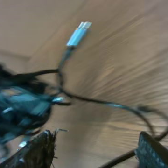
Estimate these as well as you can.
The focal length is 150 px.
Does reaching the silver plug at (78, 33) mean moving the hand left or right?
left
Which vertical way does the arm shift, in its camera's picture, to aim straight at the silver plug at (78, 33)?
up
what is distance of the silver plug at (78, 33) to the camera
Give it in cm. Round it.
48
